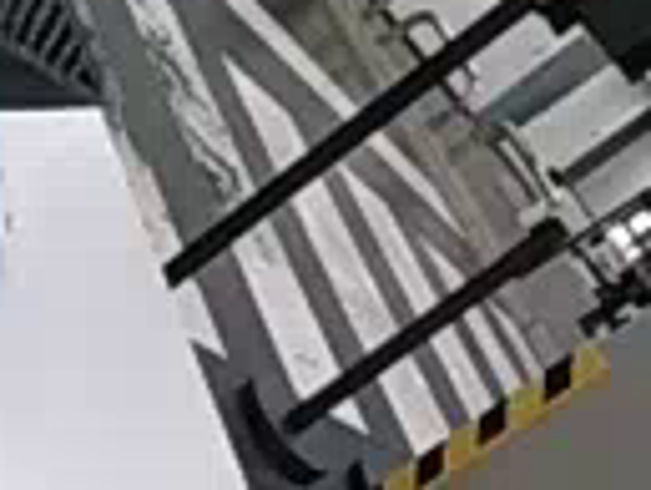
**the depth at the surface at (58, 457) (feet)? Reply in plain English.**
Relative to the camera, the surface at (58, 457) sits at a depth of 1.6 ft.

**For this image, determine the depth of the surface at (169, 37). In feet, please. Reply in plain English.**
Looking through the camera, the surface at (169, 37) is about 14.7 ft away.

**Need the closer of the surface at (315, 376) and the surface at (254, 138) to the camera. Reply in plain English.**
Looking at the surface at (315, 376) and the surface at (254, 138), what sits nearer the lens is the surface at (315, 376).

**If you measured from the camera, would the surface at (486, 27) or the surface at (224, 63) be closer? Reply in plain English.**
From the camera's viewpoint, the closer of the surface at (486, 27) and the surface at (224, 63) is the surface at (486, 27).

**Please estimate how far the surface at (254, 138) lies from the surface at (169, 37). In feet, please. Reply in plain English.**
The estimated distance from the surface at (169, 37) to the surface at (254, 138) is 1.6 ft.

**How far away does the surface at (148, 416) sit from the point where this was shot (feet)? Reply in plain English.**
In camera coordinates, the surface at (148, 416) has a depth of 1.9 ft.

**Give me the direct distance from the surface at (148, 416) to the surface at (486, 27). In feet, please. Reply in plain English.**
Taking depth into account, the surface at (148, 416) and the surface at (486, 27) are 5.3 ft apart.

